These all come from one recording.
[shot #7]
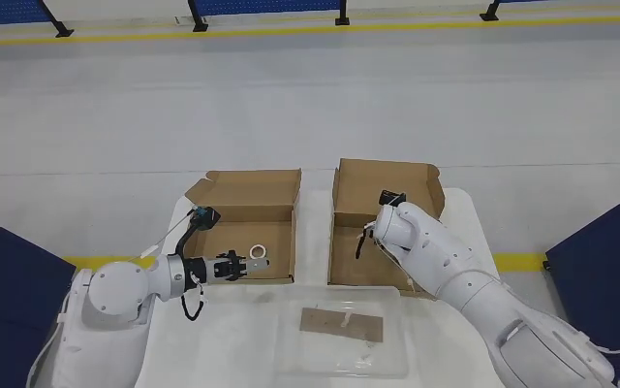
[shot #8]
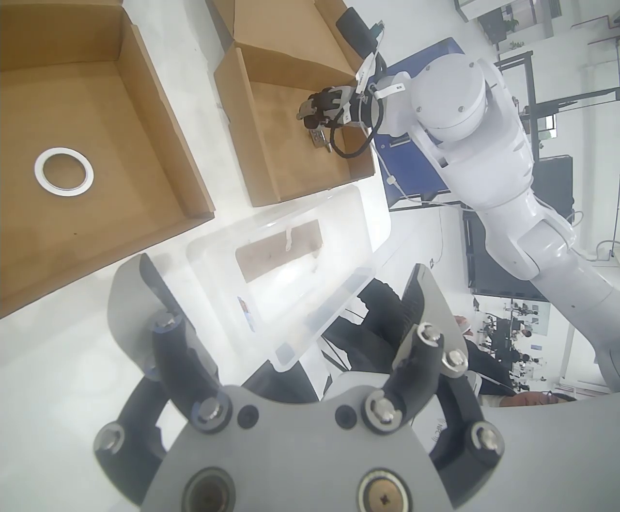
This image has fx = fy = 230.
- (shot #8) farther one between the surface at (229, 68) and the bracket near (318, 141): the bracket near (318, 141)
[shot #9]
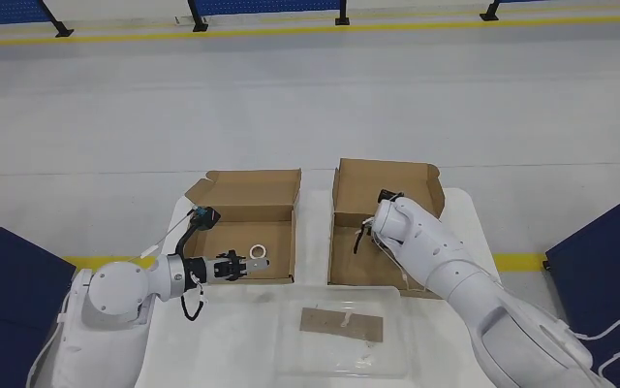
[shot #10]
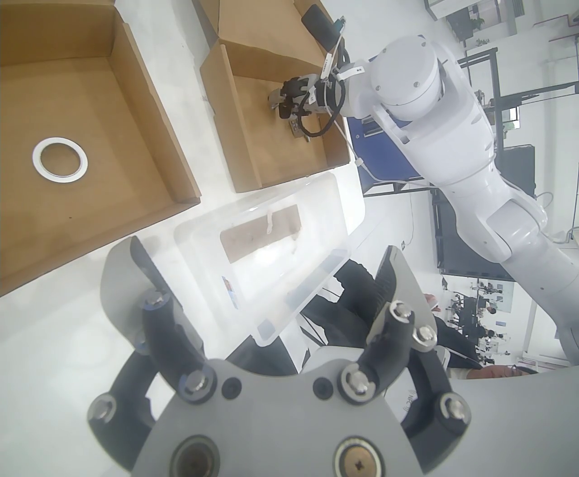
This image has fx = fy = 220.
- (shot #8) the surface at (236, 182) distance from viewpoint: 15 inches
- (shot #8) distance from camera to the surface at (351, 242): 20 inches
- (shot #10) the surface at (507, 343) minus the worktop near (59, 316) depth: 182 inches
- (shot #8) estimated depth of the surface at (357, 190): 18 inches
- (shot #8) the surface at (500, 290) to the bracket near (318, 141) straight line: 210 inches
